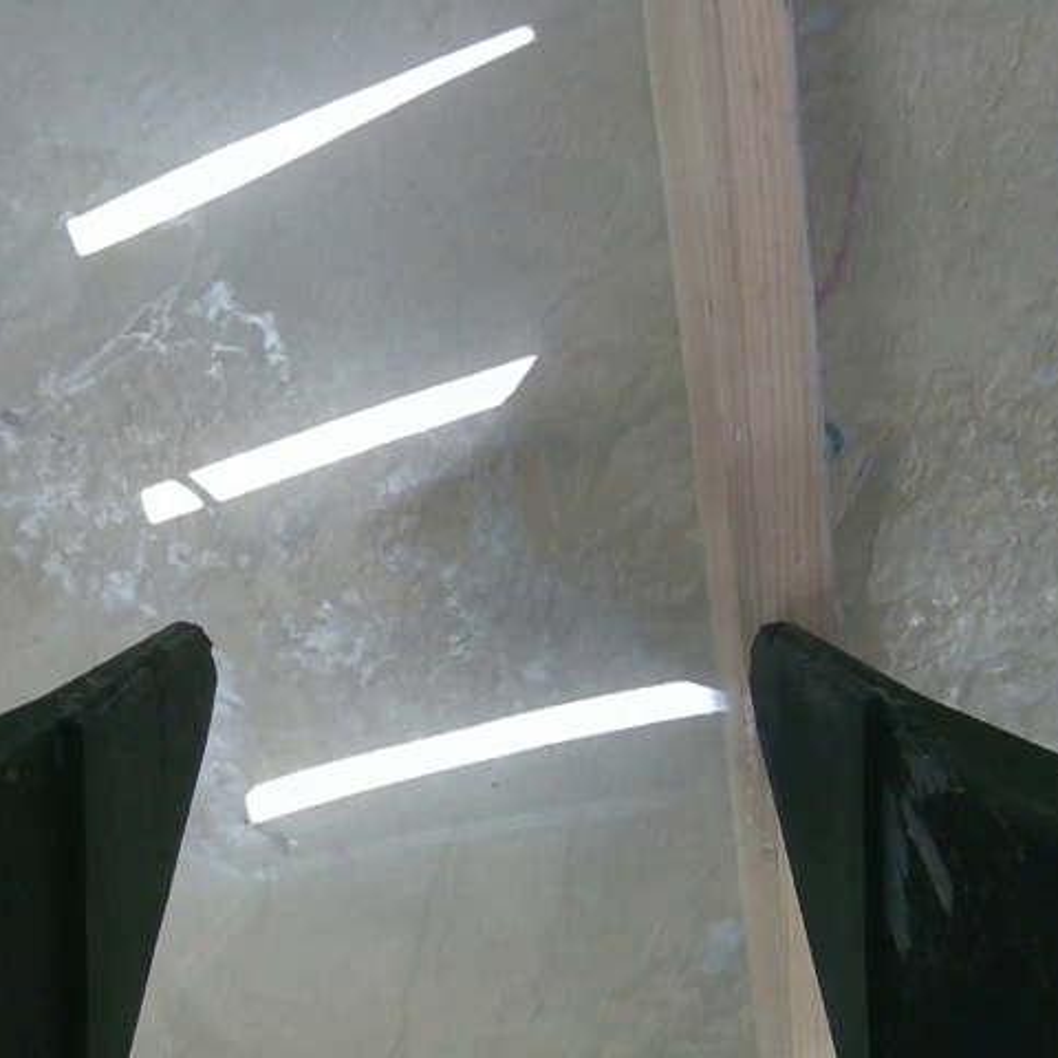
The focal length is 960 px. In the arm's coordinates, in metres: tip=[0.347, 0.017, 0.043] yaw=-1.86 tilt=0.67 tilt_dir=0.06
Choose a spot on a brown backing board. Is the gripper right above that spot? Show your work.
Brown backing board: pixel (724, 87)
Going straight down, the gripper lands at: (529, 578)
Error right in the picture ≈ 0.031 m
Error up in the picture ≈ 0.084 m
Picture right, in the arm's axes = (cos(yaw), sin(yaw)) = (cos(-1.86), sin(-1.86)) = (-0.285, -0.958)
Picture up, in the arm's axes = (-sin(yaw), cos(yaw)) = (0.958, -0.285)
Move = error right × picture right + error up × picture up = 0.031 × (-0.285, -0.958) + 0.084 × (0.958, -0.285) = (0.072, -0.054) m
New position = tip + move = (0.347, 0.017) + (0.072, -0.054) = (0.419, -0.037) m
Length of the move = √(0.072² + (-0.054)²) = 0.090 m
Lined up (within 0.02 m)? 0.090 ≥ 0.02, so no
